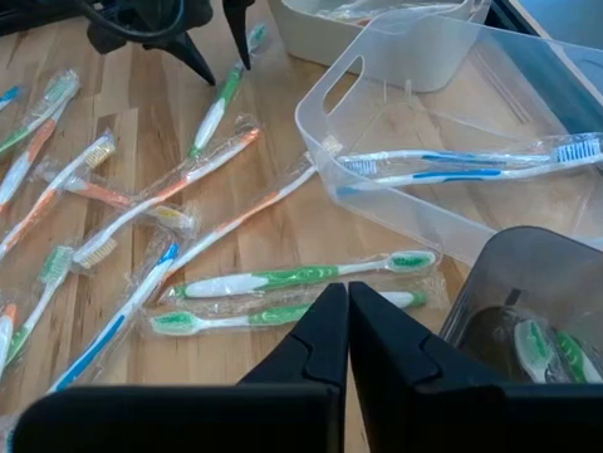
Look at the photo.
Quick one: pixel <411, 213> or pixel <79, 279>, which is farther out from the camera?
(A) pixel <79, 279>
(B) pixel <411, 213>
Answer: (A)
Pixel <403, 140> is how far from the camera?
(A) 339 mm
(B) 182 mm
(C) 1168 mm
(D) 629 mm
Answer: (A)
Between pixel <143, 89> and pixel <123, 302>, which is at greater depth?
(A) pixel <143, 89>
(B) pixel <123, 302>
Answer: (A)
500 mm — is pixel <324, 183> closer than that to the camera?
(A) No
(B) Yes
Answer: (B)
